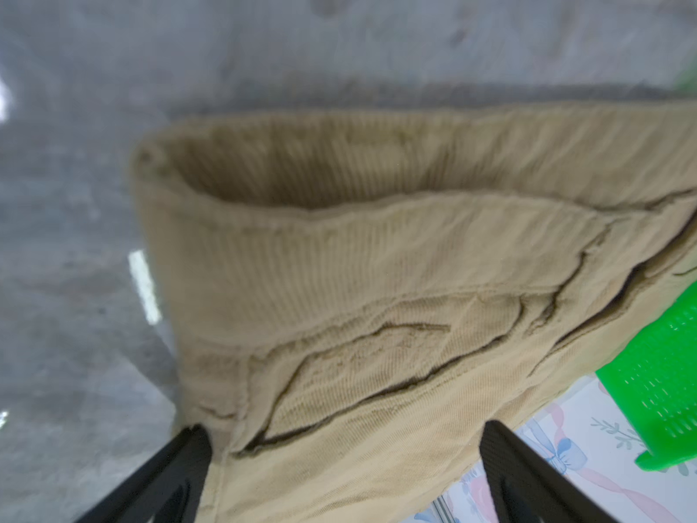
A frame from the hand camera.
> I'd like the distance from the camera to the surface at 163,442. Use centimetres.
8.7 centimetres
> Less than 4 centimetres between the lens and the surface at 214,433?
No
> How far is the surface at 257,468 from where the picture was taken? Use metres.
0.104 metres
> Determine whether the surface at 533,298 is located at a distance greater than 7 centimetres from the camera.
Yes
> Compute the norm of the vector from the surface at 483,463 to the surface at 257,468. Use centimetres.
7.8 centimetres
